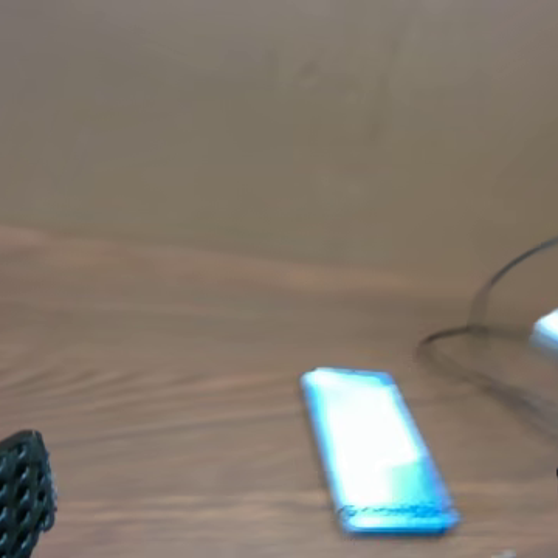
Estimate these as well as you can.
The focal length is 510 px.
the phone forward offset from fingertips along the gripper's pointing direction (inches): 6.5
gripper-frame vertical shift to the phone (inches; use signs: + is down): 8.0
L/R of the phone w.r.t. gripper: right
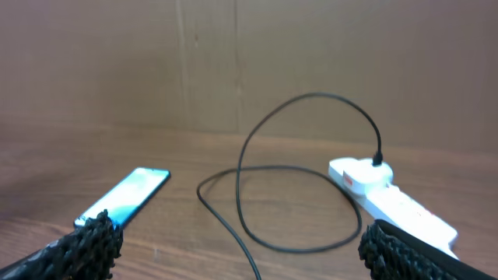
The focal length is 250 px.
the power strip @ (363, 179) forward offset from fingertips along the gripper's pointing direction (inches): 9.4
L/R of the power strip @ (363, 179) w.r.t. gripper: right
